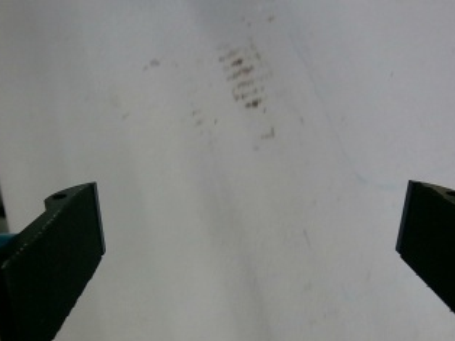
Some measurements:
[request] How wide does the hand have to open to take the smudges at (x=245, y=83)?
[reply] 0.041 metres
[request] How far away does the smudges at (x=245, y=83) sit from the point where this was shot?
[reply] It's about 0.300 metres away.
